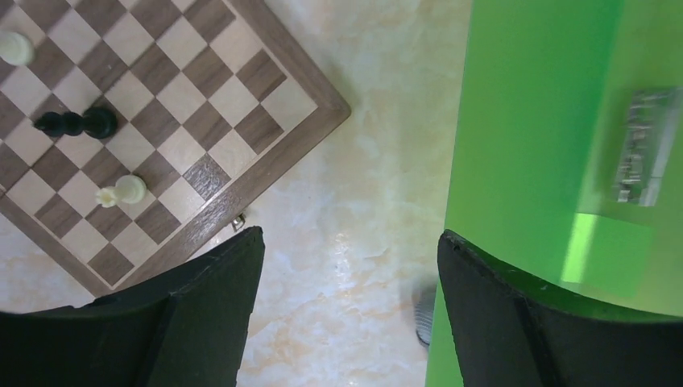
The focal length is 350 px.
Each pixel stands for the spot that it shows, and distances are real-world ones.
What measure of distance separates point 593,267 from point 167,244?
1.330 ft

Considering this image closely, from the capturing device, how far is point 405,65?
302 millimetres

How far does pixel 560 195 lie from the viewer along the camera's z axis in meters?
0.320

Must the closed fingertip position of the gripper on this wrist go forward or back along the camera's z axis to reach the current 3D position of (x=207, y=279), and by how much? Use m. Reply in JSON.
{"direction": "back", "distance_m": 0.056}

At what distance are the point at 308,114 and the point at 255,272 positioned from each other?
0.175 metres

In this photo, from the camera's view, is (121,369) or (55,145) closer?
(121,369)

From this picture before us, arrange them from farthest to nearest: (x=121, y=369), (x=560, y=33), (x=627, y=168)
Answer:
(x=627, y=168) → (x=560, y=33) → (x=121, y=369)

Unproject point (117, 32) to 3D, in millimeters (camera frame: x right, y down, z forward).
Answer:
(-181, -126, 271)

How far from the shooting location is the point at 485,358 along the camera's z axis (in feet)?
0.314

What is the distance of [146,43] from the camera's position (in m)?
0.272

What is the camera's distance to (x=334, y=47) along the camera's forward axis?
0.299 meters

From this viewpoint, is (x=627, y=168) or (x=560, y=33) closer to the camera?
(x=560, y=33)

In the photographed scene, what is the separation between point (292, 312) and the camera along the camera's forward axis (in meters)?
0.350

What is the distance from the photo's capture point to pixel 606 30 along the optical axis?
0.974 ft

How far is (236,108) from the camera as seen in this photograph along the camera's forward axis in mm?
283

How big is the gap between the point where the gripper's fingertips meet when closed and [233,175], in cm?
17.9

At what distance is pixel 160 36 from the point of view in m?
0.271

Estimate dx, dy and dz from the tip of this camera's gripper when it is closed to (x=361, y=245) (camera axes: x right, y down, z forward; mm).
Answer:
(13, 31, 187)

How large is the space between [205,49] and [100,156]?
0.128 meters

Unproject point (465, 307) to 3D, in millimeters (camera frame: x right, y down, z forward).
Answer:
(38, 37, 111)

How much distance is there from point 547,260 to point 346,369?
0.753 feet

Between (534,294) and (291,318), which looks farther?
(291,318)

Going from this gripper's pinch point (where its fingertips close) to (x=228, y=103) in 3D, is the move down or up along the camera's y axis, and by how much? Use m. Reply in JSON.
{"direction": "up", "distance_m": 0.093}

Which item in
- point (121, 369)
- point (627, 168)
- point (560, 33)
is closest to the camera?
point (121, 369)

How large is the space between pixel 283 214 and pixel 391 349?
0.179m

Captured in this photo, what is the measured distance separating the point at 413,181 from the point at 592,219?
178 millimetres

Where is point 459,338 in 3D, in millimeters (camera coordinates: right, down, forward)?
(38, 49, 118)
